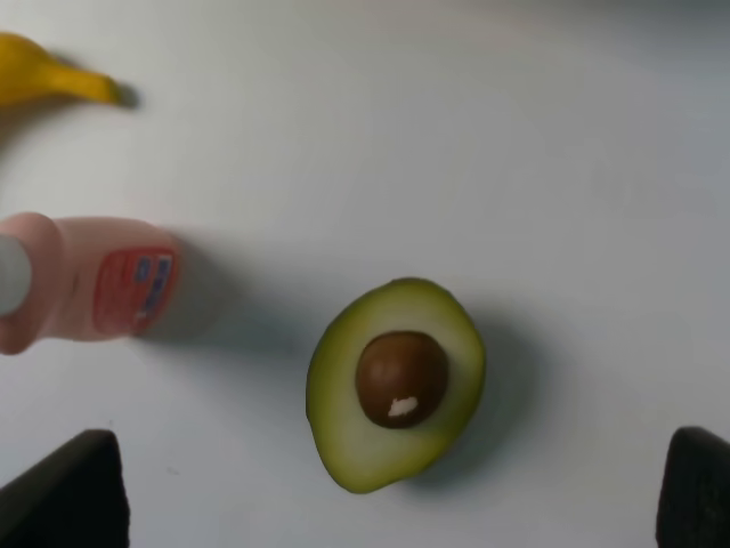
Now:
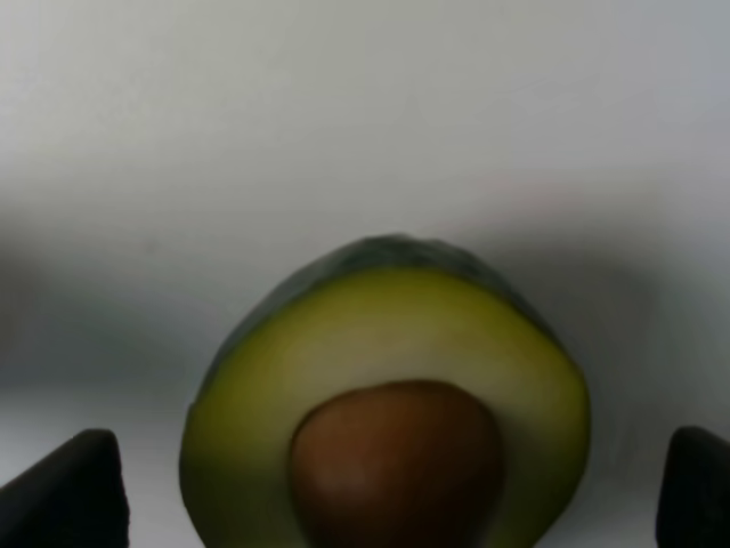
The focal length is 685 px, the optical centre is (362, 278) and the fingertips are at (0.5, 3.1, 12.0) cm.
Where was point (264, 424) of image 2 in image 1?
[350, 350]
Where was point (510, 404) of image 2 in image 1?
[453, 352]
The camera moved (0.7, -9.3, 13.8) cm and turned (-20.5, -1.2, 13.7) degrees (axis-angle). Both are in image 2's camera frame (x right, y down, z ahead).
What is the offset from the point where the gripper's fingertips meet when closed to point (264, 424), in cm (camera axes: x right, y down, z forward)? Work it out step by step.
Match in image 1: (350, 350)
Lens distortion: small
Corrected for the turn = (350, 350) rotated by (20.5, 1.2, -13.7) degrees = (352, 102)
Parallax in y = 102 - 424 = -322 px
Pixels from centre = 102 - 278 = -176 px
Depth = (focal length * move down - pixels from centre * move ahead) / parallax = (685 * (-9.3) - (-176) * 13.8) / (-322) = (-6370.5 - (-2428.8)) / (-322) = -3941.7 / (-322) = 12.2 cm
Right of the camera = (x - centre x) * depth / focal length = (264 - 362) * 12.2 / 685 = -1.7 cm
Down from the camera = (y - centre y) * depth / focal length = (424 - 278) * 12.2 / 685 = 2.6 cm
Offset = (right, down, depth) - fingertips = (-1.7, 2.6, 12.2) - (0.5, 3.1, 12.0) = (-2.2, -0.5, 0.2) cm
Between the fingers? maybe
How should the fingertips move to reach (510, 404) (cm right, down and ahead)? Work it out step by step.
Match in image 1: (453, 352)
Lens distortion: small
Corrected for the turn = (453, 352) rotated by (20.5, 1.2, -13.7) degrees = (456, 78)
Parallax in y = 78 - 404 = -326 px
Pixels from centre = 78 - 278 = -200 px
Depth = (focal length * move down - pixels from centre * move ahead) / parallax = (685 * (-9.3) - (-200) * 13.8) / (-326) = (-6370.5 - (-2760)) / (-326) = -3610.5 / (-326) = 11.1 cm
Right of the camera = (x - centre x) * depth / focal length = (510 - 362) * 11.1 / 685 = 2.4 cm
Down from the camera = (y - centre y) * depth / focal length = (404 - 278) * 11.1 / 685 = 2.0 cm
Offset = (right, down, depth) - fingertips = (2.4, 2.0, 11.1) - (0.5, 3.1, 12.0) = (1.9, -1.1, -0.9) cm
Between the fingers? maybe
